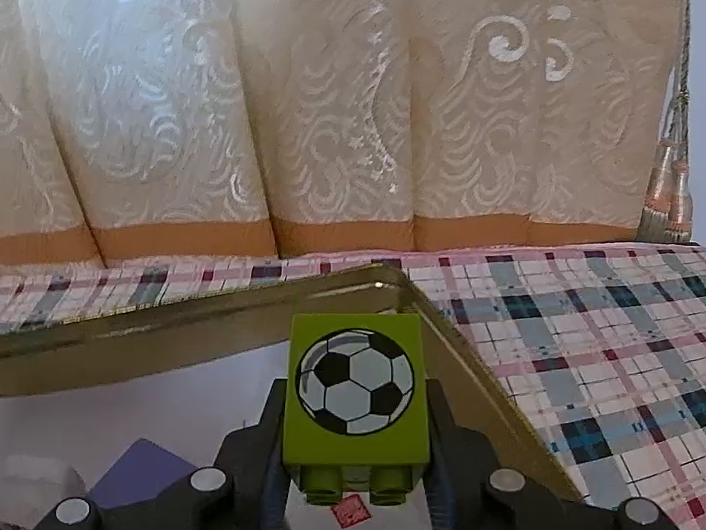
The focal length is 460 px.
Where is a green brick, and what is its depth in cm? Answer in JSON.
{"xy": [357, 387], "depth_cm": 9.9}
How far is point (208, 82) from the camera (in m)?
0.26
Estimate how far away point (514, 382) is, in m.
0.22
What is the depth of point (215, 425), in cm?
19.5
